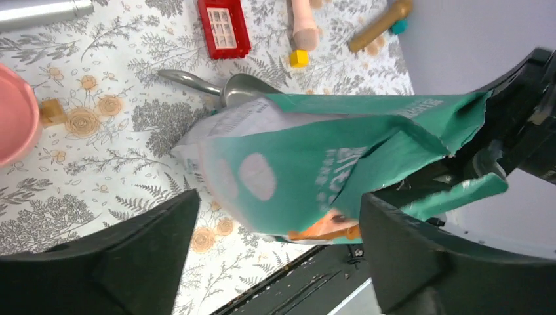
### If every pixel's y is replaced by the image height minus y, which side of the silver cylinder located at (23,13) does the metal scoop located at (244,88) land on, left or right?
right

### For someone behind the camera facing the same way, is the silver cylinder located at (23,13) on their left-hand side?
yes

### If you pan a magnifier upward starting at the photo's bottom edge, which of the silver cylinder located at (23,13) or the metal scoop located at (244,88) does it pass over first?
the metal scoop

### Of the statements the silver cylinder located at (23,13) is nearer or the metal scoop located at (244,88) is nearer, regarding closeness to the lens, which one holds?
the silver cylinder is nearer

